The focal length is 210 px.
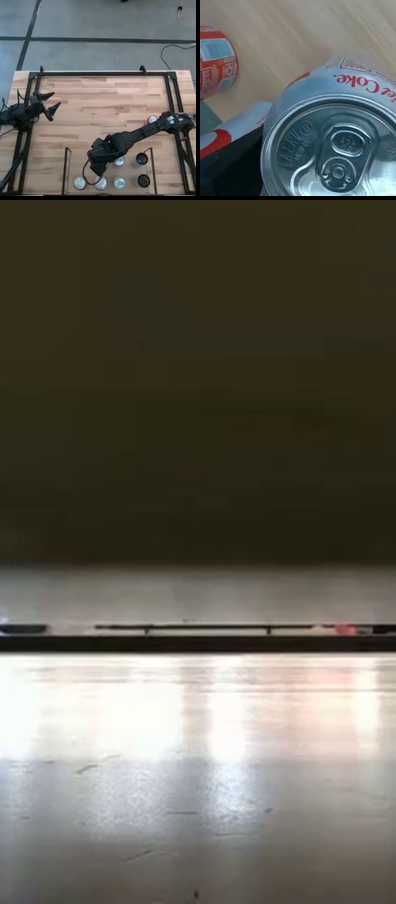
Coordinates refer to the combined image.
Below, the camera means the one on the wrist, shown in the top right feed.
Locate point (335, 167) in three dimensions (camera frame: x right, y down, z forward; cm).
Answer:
(1.4, 2.5, 7.6)

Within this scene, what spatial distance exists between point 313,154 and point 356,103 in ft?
0.08

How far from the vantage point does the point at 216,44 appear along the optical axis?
0.19 metres

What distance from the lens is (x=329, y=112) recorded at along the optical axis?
7.4 cm

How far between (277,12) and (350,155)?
15.7cm

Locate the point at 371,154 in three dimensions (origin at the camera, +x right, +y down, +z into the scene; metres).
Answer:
(0.026, 0.020, 0.074)

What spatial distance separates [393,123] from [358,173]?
0.89 inches

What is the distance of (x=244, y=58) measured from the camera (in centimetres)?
21.8

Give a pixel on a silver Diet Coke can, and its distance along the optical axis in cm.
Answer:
(344,154), 7.5 cm

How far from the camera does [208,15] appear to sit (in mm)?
218

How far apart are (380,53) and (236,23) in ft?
0.45

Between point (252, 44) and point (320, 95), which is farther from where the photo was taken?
point (252, 44)

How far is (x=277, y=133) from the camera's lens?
0.08 m

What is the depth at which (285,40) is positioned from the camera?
0.651 ft

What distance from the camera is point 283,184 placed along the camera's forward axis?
0.08 m

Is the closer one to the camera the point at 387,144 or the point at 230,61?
the point at 387,144

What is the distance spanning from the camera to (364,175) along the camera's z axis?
75mm

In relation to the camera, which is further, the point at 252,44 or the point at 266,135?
the point at 252,44
